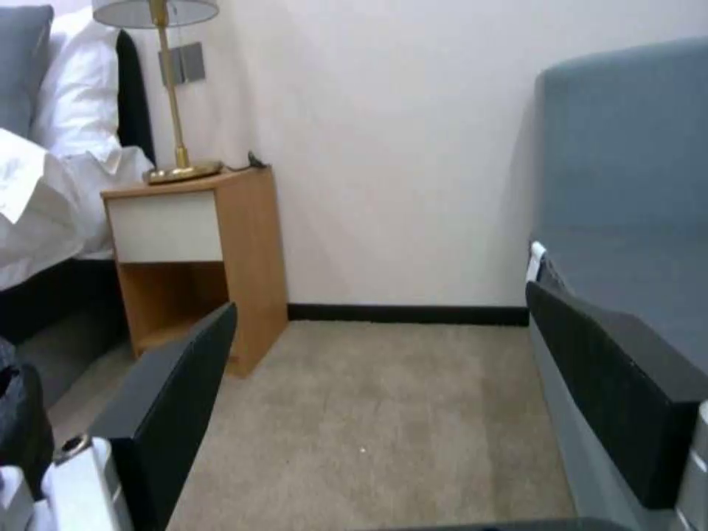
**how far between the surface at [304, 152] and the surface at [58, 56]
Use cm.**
78.2

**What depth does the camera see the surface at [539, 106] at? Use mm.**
894

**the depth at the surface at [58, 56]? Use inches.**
43.8

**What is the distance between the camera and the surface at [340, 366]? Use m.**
1.052

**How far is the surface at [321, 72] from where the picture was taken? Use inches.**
44.2

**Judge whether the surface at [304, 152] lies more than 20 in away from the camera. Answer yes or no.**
yes

